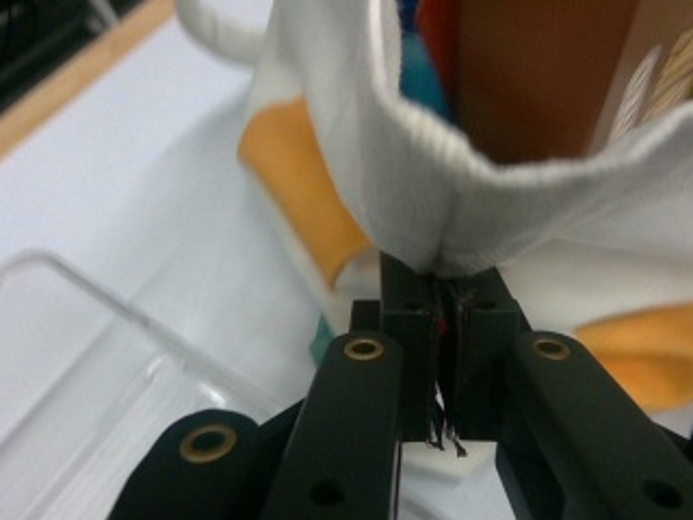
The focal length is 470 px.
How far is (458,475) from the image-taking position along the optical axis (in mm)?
155

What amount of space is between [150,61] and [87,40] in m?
1.570

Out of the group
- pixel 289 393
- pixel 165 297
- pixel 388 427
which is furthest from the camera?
pixel 165 297

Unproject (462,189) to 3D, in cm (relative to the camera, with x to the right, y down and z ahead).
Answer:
(1.9, -1.1, 7.4)

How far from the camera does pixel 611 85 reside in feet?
0.362

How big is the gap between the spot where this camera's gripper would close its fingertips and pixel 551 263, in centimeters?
5.7

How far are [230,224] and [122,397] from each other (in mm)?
90

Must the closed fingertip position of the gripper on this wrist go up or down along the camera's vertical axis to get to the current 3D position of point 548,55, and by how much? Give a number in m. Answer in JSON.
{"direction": "up", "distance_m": 0.061}

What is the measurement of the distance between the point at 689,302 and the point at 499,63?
0.096m

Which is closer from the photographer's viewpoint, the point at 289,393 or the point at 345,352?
the point at 345,352

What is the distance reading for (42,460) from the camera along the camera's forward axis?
7.61 inches

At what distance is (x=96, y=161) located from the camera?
0.281 m

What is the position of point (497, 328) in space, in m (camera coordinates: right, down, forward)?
(0.025, 0.011, 0.077)

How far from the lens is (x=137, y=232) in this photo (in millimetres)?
246

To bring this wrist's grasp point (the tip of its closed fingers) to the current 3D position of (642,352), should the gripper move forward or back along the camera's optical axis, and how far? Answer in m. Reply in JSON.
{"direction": "forward", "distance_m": 0.021}

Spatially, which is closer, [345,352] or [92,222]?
[345,352]

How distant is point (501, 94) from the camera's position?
0.460 feet

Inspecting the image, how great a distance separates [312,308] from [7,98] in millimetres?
1728

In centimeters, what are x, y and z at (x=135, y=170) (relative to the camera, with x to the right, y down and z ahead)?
(-11.6, -5.0, 27.1)

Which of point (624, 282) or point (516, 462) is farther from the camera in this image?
point (624, 282)

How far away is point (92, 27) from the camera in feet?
5.256

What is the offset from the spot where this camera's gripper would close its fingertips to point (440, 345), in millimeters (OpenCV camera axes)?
(-1, 8, -25)

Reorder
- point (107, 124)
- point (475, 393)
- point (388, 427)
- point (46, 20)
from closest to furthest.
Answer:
point (388, 427)
point (475, 393)
point (107, 124)
point (46, 20)

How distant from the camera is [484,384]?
0.260 ft

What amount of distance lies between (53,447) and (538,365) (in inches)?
7.93

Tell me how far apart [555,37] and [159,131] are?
236 millimetres

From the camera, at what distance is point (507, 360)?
0.072 m
